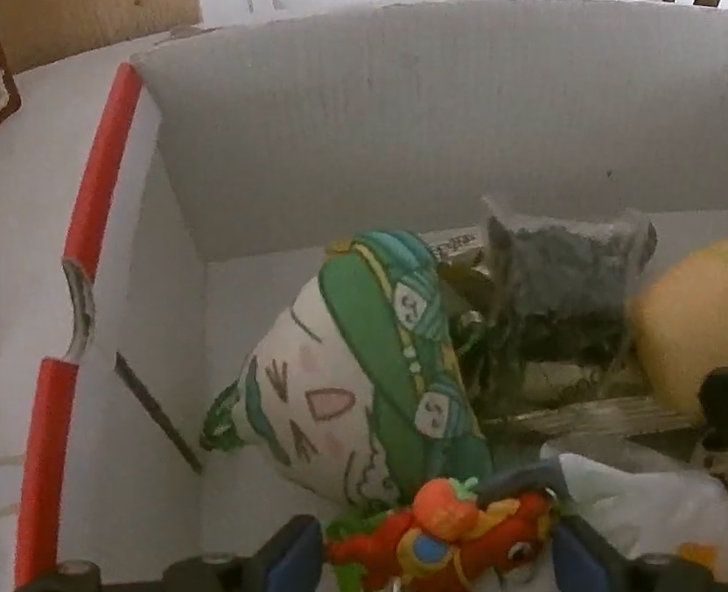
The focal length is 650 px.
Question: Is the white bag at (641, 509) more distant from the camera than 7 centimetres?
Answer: Yes

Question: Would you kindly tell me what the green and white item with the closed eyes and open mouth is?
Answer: It looks like a soft stuffed toy or cushion printed with a laughing cartoon face.

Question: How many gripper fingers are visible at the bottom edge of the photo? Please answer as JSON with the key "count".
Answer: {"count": 2}

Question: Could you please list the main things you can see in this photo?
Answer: Box, cartoon-face plush, red toy, clear bag, white bag, rounded yellow object

